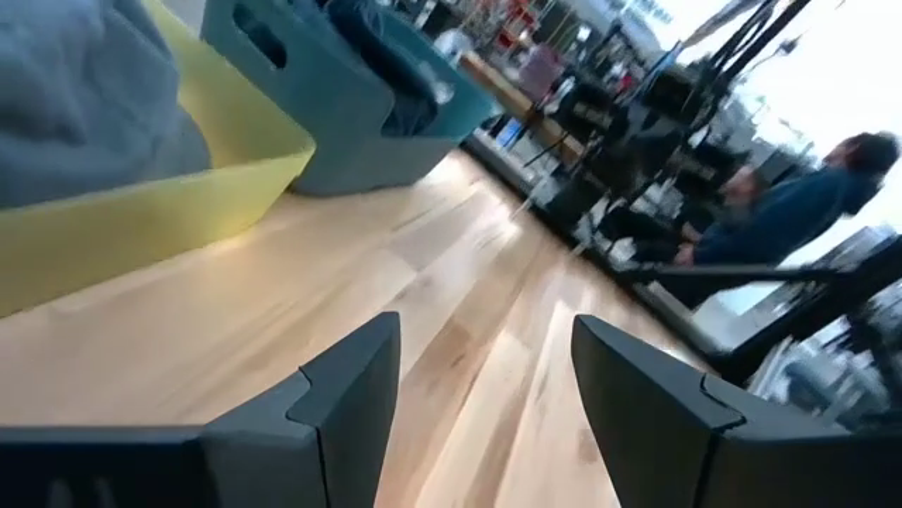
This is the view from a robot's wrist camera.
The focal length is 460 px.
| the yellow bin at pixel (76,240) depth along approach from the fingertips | 8.1cm |
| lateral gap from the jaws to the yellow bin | left 16.6cm |
